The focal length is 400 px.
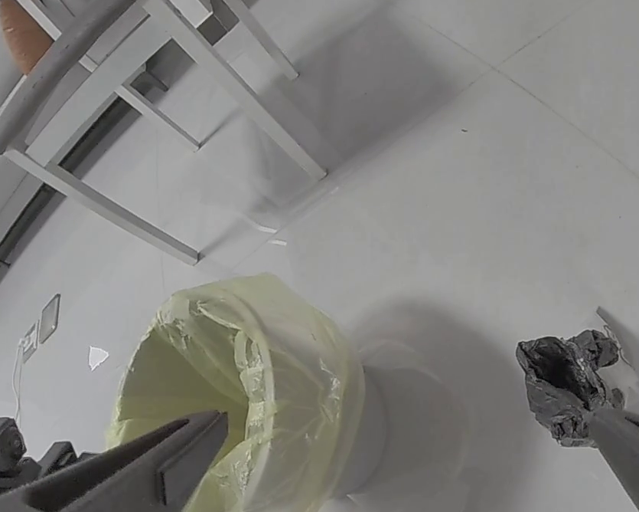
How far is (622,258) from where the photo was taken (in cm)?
37.7

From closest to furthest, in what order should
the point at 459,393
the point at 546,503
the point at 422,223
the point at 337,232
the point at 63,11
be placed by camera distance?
the point at 546,503 → the point at 459,393 → the point at 422,223 → the point at 337,232 → the point at 63,11

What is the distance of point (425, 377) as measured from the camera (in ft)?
1.552

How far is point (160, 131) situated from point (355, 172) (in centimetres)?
90.0

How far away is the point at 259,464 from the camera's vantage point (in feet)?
0.900

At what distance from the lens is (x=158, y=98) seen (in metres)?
1.462

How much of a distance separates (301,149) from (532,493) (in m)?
0.599

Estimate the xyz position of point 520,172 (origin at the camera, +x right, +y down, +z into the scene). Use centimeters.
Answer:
(27.8, -11.7, 49.9)

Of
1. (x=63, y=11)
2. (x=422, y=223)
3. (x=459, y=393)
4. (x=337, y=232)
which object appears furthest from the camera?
(x=63, y=11)

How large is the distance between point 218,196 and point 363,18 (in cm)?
56.6

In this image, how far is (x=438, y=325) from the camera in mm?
490

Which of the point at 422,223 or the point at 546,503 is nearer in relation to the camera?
the point at 546,503

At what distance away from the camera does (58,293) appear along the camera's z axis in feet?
4.123

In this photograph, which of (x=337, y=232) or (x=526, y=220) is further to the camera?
(x=337, y=232)

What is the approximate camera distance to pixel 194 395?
1.497 feet

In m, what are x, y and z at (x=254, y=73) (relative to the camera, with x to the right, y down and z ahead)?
(-0.201, -0.517, 1.082)

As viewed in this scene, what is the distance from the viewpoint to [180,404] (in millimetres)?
448

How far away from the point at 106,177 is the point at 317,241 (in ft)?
3.677

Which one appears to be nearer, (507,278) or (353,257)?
(507,278)

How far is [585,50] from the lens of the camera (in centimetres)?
50.0

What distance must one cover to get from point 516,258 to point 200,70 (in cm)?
129.3

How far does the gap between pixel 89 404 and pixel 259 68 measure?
0.977 meters

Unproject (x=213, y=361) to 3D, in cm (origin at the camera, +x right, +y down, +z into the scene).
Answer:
(-11.2, 10.9, 41.3)
